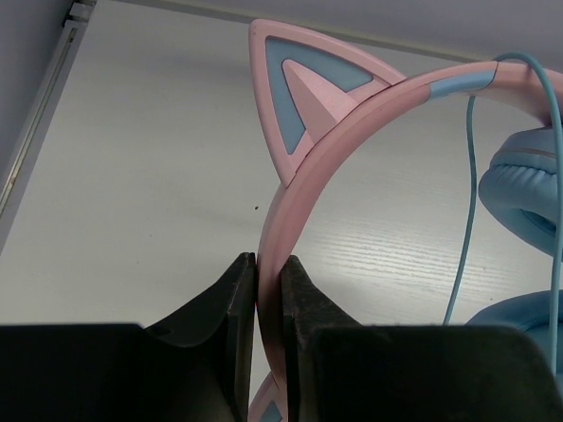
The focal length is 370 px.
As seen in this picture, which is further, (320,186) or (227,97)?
(227,97)

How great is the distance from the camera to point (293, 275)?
117mm

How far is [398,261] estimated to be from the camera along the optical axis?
0.425 meters

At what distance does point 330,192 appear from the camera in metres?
0.446

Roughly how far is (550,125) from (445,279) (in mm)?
312

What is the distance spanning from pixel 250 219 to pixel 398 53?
301mm

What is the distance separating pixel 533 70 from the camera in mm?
129

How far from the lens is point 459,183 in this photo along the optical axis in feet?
1.484

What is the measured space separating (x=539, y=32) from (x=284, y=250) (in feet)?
1.675

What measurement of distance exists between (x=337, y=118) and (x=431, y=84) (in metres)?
0.033

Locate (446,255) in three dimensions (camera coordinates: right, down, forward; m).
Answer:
(0.193, 0.052, 0.428)

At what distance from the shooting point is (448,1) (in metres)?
0.439

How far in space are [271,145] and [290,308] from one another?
5.7 cm

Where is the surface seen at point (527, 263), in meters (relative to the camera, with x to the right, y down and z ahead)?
(0.288, 0.061, 0.427)

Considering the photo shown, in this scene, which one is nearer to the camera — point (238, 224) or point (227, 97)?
point (238, 224)

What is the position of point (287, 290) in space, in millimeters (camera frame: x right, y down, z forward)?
(2, 22, 104)

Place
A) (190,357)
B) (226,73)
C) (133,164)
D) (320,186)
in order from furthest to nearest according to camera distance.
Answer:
1. (226,73)
2. (133,164)
3. (320,186)
4. (190,357)

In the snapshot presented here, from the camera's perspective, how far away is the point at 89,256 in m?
0.420

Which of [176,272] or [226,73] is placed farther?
[226,73]

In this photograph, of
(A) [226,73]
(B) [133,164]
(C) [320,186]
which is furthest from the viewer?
(A) [226,73]

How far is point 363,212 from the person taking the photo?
17.32 inches

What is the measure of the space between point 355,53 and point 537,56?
50.7 cm

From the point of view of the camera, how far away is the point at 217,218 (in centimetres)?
43.5
